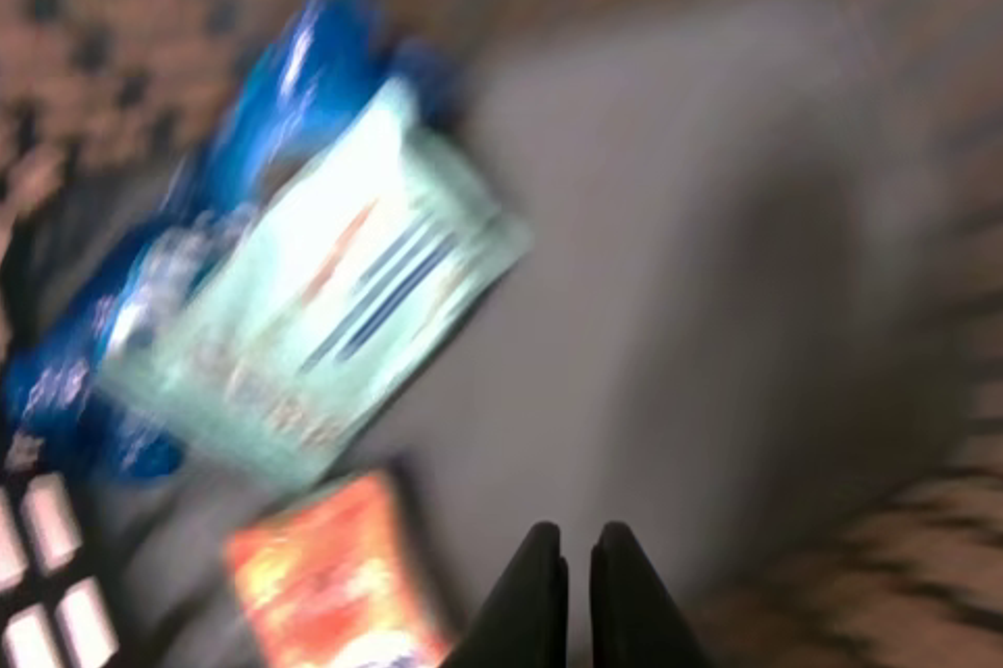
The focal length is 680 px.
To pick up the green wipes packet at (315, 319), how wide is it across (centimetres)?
7.2 cm.
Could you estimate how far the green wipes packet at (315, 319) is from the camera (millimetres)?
223 mm.
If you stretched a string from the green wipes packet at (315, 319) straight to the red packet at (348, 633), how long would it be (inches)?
4.2 in.
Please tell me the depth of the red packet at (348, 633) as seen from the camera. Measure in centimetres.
22.9 cm.
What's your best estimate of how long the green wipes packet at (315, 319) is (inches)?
5.7 in.
